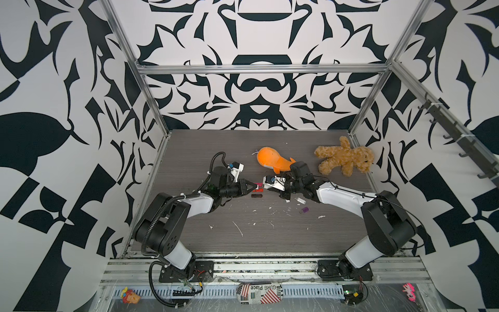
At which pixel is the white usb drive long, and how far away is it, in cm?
(300, 200), 93.4 cm
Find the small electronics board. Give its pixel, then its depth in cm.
(351, 292), 72.5 cm
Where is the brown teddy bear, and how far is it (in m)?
(360, 158), 1.000 m
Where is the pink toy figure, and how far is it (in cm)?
(410, 290), 71.2 cm
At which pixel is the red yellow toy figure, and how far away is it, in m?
(128, 296), 0.678 m
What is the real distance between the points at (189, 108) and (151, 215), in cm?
78.2
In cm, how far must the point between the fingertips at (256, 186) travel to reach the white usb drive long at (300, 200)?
23.1
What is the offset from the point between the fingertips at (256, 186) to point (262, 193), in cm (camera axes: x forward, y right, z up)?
9.2, 3.5, -4.8
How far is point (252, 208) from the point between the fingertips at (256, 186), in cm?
12.3
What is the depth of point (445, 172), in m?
0.704
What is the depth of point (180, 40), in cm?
85.2
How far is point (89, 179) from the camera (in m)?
0.686
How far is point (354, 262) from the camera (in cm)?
63.0
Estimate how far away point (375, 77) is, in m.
0.992
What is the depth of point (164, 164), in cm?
111.0
